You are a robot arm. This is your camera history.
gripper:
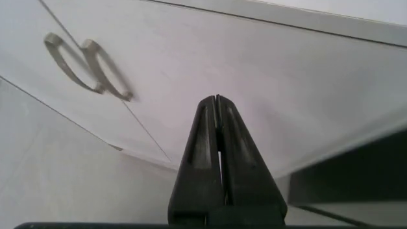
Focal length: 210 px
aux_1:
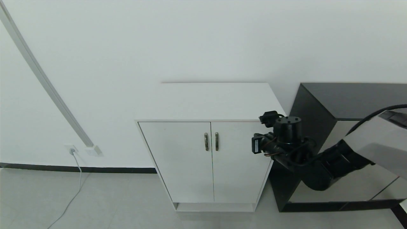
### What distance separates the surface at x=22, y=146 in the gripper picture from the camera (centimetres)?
95.3 cm

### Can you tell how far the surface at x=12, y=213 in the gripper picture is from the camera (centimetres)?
83.3 cm

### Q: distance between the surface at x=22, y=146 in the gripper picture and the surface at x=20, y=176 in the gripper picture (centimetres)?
14.1 cm

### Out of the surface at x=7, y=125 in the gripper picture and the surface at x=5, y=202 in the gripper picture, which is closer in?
the surface at x=5, y=202 in the gripper picture

